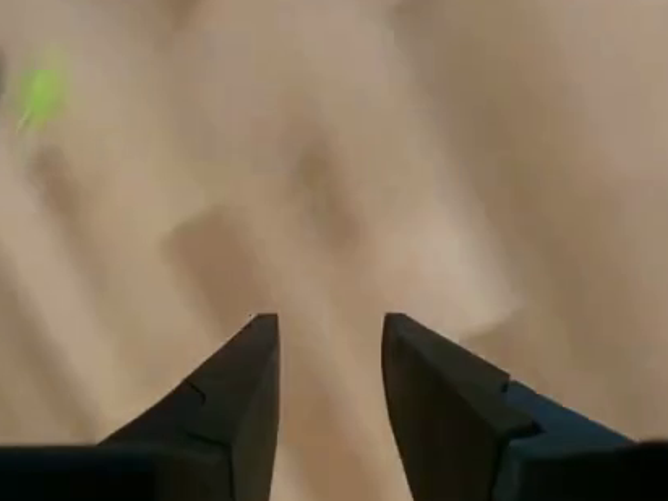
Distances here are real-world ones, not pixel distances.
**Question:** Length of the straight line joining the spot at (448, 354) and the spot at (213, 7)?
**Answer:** ~7.6 inches.

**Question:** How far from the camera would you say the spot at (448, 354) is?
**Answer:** ~3.4 inches.

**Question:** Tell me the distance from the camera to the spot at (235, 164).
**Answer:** ~9.3 inches.

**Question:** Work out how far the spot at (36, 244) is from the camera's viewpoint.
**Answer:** ~10.1 inches.

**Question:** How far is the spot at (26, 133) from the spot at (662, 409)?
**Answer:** ~12.6 inches.

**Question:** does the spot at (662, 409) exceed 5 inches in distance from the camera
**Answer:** Yes.

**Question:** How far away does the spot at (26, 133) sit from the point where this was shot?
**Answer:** ~9.6 inches.

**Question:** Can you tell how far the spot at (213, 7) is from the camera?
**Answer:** ~8.7 inches.

